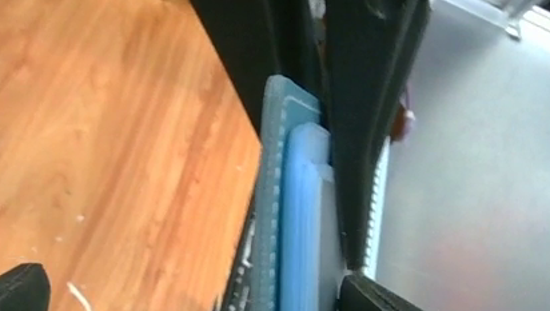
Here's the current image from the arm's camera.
(1) please estimate depth for the spot at pixel (319, 126)
[m] Return JSON.
Solution: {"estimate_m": 0.130}
(2) camera to the spot at pixel (331, 168) longer than camera to the spot at pixel (147, 206)? Return JSON.
Solution: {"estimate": false}
(3) What's the range from the camera to the spot at pixel (330, 215) in m? Return JSON.
Solution: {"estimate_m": 0.130}
(4) Report the depth value at the spot at pixel (334, 96). [m] Return JSON.
Solution: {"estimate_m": 0.128}
(5) Find the distance between the spot at pixel (98, 290) and the spot at pixel (334, 96). [m] Return JSON.
Solution: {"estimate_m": 0.369}
(6) Estimate the distance between the camera and the spot at pixel (98, 290). [m] Return JSON.
Solution: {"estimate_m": 0.441}
(7) What distance is the spot at pixel (144, 191) from the camera at in m? Return JSON.
Solution: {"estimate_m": 0.506}
